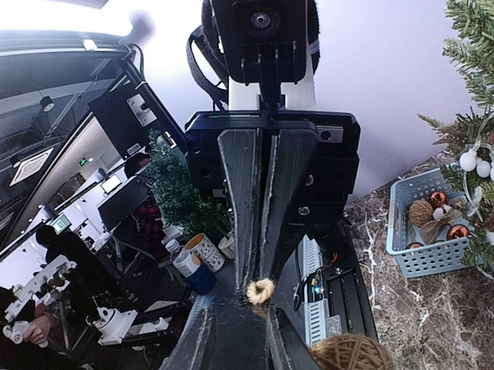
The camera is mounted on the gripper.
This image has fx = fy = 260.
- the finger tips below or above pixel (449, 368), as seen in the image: above
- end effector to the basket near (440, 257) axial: 0.182 m
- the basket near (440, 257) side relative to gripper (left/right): right
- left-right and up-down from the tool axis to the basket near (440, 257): right by 0.314 m, down by 0.155 m
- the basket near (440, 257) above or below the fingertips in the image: above
